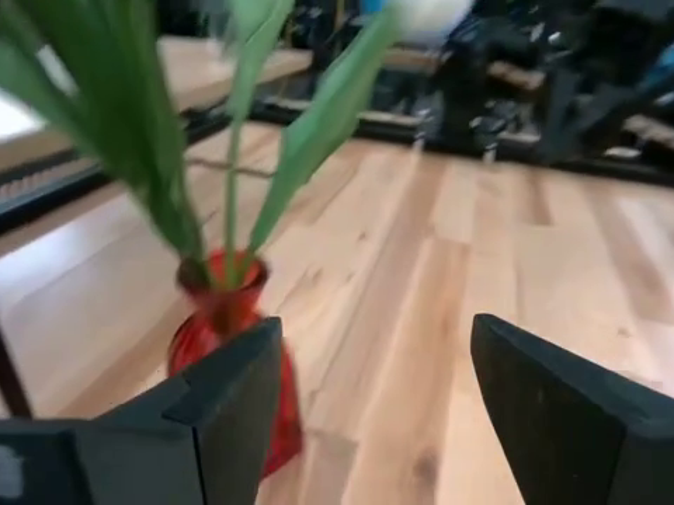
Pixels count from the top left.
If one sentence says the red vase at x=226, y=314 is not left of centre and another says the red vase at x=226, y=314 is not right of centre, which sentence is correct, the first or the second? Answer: the second
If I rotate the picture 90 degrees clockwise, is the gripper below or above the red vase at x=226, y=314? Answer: below
